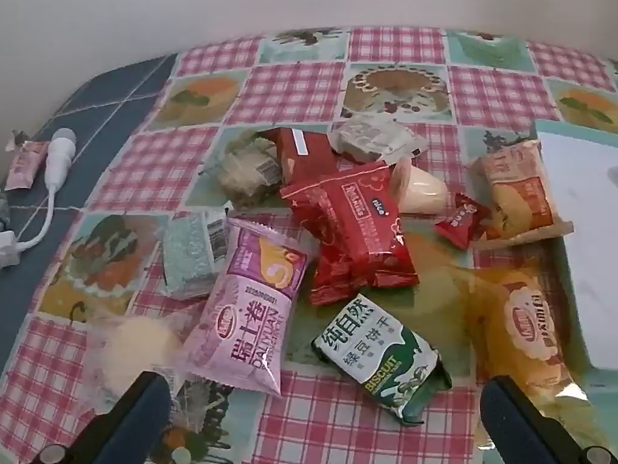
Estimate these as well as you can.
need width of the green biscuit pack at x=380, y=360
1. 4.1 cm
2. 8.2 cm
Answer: 1. 4.1 cm
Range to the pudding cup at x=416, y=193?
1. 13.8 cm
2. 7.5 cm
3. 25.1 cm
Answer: 3. 25.1 cm
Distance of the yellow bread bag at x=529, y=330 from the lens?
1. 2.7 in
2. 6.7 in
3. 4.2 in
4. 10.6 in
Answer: 2. 6.7 in
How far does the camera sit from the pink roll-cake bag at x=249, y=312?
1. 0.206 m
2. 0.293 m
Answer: 1. 0.206 m
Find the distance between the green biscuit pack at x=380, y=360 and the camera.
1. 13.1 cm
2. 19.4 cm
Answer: 2. 19.4 cm
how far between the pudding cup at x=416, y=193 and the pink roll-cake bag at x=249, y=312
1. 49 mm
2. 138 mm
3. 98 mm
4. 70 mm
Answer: 2. 138 mm
